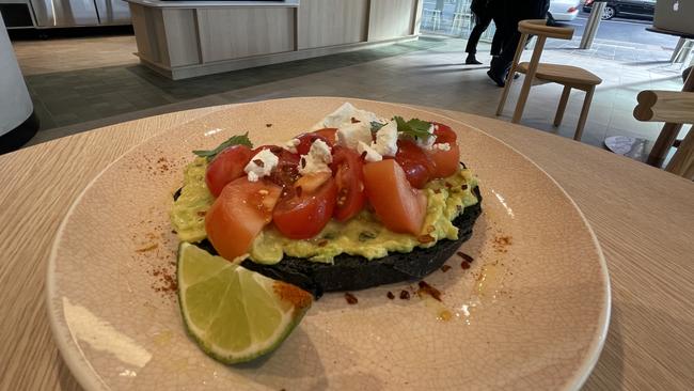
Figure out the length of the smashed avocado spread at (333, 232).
5.2 in
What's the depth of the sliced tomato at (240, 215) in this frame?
7.3 in
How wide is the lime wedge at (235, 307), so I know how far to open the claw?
1.2 in
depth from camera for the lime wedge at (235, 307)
5.9 in
